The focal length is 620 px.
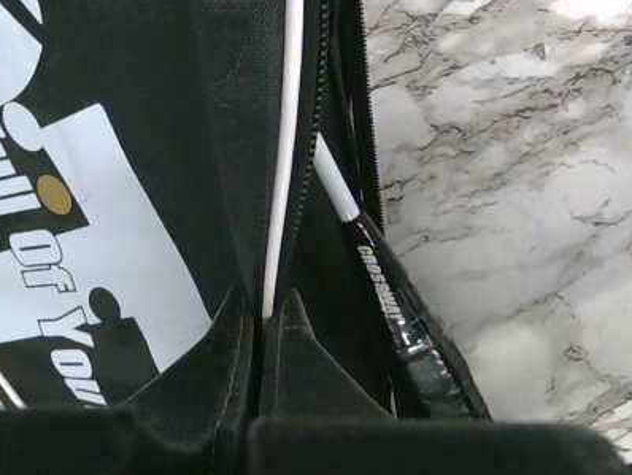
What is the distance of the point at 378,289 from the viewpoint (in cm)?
19.9

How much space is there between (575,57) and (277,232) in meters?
0.192

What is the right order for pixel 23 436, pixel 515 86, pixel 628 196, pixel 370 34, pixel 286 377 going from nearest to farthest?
pixel 23 436 → pixel 286 377 → pixel 370 34 → pixel 515 86 → pixel 628 196

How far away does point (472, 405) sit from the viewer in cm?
20.9

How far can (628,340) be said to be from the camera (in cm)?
32.2

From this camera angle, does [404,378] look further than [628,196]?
No

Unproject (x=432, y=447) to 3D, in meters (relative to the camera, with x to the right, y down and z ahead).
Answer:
(0.006, 0.011, 0.033)

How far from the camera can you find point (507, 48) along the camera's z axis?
0.250 meters

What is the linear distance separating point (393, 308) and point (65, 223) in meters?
0.106

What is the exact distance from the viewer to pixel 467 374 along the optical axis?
211 mm

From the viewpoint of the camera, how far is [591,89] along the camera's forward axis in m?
0.267

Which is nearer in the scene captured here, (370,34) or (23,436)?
(23,436)

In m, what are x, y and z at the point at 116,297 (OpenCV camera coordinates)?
(-0.064, 0.019, 0.198)

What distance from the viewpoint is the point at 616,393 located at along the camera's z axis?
333 millimetres

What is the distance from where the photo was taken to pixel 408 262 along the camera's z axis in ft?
0.898

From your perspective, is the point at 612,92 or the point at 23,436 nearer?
the point at 23,436

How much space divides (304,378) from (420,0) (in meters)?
0.186

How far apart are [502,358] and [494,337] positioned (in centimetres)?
1.3

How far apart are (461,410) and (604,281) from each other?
0.138 m

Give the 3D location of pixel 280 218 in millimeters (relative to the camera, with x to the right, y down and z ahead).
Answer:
(-7, -4, 124)

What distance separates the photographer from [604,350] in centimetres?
32.0

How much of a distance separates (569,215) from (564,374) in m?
0.086

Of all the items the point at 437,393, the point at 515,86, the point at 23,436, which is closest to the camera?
the point at 23,436
